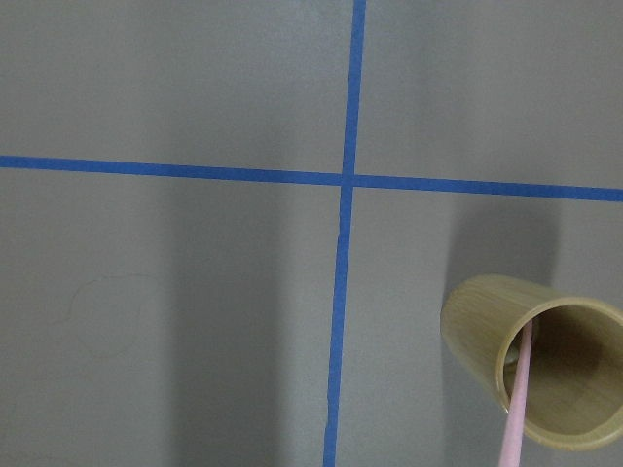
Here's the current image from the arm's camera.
The surface at [495, 446] is at a depth of 14.3 inches.
The estimated depth of the surface at [403, 37] from the camera is 14.2 inches.
Straight-line distance, the surface at [495, 446] to the surface at [403, 37]: 13.3 inches.
A straight line from the surface at [217, 233] to the surface at [603, 150] would be 12.4 inches long.
Relative to the camera, the surface at [525, 358] sits at a depth of 10.8 inches.
The camera sees the surface at [533, 54] at a depth of 14.0 inches.
